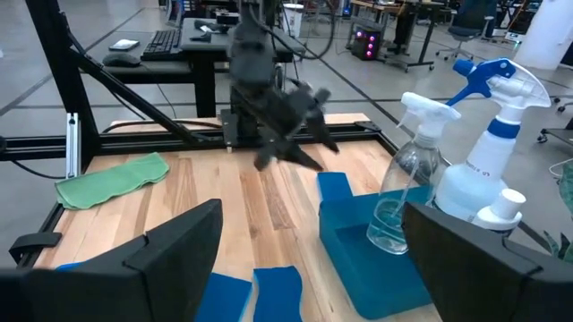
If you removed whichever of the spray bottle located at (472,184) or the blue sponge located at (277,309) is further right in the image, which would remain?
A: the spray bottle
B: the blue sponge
B
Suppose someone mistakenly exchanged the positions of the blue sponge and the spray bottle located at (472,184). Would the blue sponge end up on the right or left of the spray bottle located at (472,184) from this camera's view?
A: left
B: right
B
